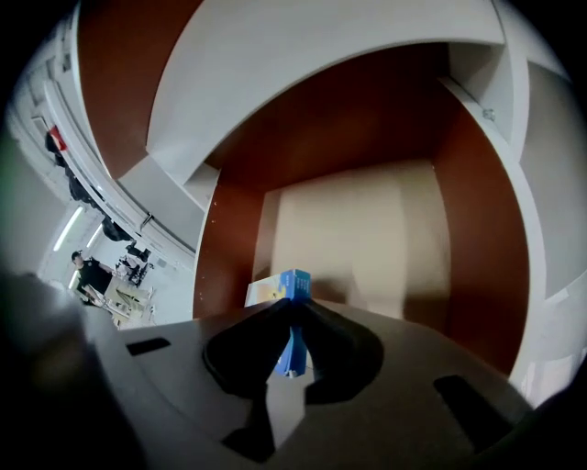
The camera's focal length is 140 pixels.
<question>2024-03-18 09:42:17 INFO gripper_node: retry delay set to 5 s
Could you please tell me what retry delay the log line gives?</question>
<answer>The retry delay is set to 5 s.</answer>
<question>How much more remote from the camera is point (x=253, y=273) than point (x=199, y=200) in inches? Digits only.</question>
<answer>1.9</answer>
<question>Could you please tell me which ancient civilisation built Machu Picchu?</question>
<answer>Machu Picchu was built by the Inca civilisation.</answer>
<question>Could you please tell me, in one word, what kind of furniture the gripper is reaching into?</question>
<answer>Cabinet</answer>
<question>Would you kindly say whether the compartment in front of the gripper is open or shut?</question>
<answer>It is open</answer>
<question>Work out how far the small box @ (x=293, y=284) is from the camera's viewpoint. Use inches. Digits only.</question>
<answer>4.7</answer>
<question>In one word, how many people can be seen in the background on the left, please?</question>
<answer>One</answer>
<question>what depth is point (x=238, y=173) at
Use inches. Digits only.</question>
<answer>8.3</answer>
